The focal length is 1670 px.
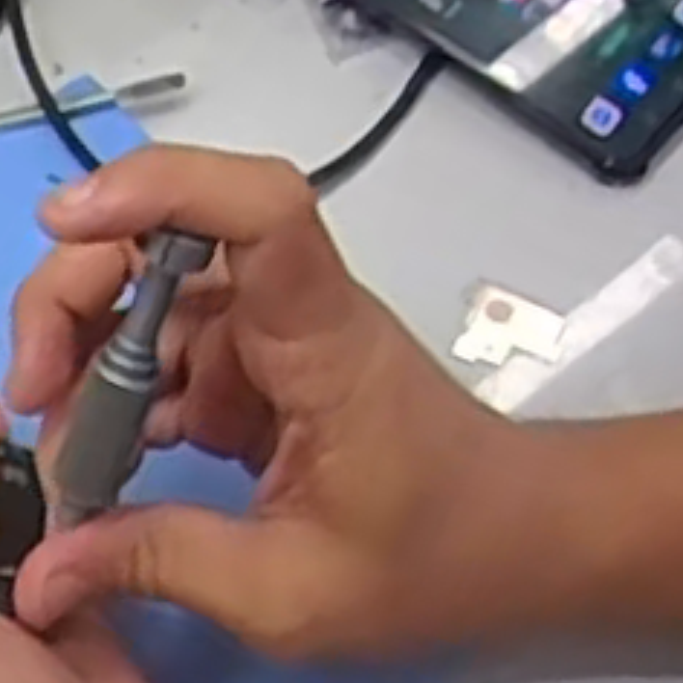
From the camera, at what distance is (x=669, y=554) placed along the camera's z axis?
40.6 centimetres

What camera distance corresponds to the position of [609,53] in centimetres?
54.8

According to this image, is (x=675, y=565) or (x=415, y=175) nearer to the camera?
(x=675, y=565)

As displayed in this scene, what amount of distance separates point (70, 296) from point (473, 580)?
11.3 centimetres

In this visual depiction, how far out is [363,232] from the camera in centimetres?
57.9

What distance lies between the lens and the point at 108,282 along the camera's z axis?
0.375 m

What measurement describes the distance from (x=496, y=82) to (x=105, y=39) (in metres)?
0.129

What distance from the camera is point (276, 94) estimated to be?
550 millimetres

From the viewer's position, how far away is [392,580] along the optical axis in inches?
14.77

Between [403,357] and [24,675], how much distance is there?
0.110 meters

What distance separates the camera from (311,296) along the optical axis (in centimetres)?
35.2

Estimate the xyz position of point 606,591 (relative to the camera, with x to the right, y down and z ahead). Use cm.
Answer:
(6.3, 6.0, 40.6)

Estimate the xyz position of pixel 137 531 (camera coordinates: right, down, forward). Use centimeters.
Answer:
(-4.7, 4.4, 38.0)

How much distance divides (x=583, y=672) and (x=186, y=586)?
133 millimetres

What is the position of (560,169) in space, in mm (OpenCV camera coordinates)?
(70, -55, 547)

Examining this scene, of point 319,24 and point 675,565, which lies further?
point 319,24

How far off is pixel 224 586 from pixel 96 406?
51 millimetres

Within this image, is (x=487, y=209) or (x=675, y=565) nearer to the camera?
(x=675, y=565)

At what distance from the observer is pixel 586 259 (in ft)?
1.881

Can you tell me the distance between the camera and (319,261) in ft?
1.153

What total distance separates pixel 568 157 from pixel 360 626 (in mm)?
218
